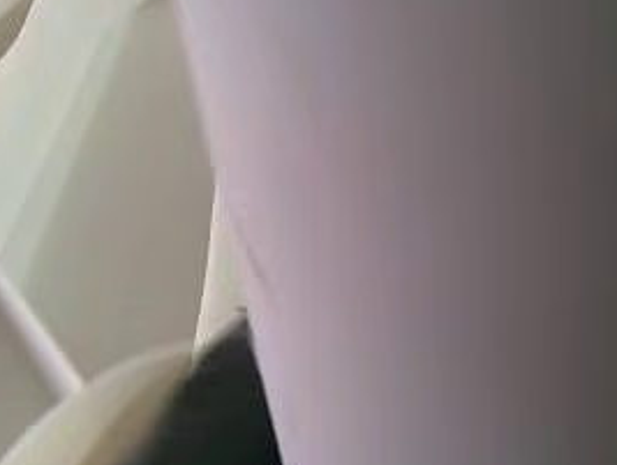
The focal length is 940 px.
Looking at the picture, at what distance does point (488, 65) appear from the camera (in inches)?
1.83

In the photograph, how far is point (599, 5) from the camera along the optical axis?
0.144 feet

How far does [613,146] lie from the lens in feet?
0.155

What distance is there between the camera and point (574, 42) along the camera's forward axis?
0.147 ft

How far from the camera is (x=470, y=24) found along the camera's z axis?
4.6 cm

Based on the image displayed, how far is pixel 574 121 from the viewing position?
47 millimetres
